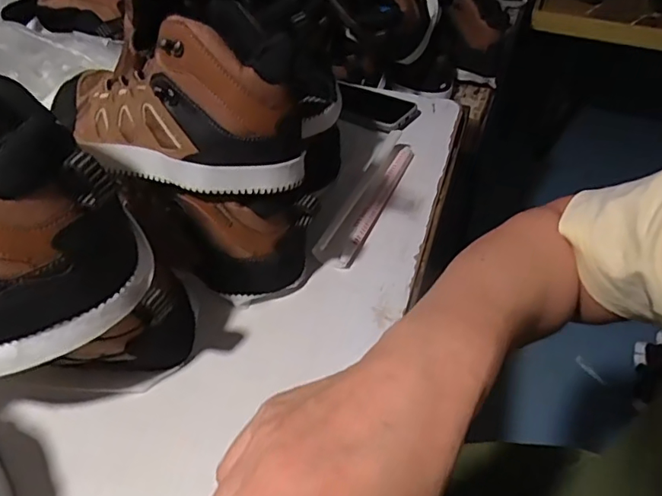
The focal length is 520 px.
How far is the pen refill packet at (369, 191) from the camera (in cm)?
60.3
